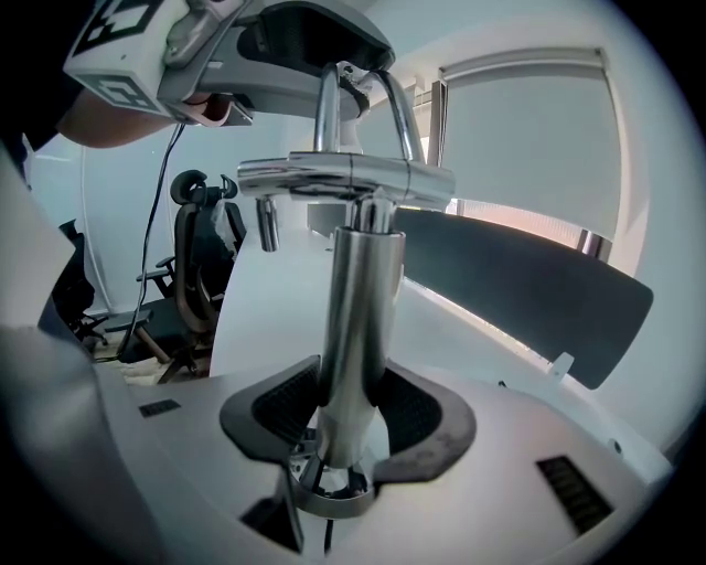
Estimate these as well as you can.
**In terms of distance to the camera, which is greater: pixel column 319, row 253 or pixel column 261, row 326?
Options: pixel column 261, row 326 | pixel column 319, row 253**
pixel column 319, row 253

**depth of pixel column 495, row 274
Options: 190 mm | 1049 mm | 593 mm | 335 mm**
335 mm

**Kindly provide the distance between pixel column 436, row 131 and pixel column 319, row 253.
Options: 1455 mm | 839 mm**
839 mm

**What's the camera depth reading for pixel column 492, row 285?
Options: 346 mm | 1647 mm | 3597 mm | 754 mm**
346 mm

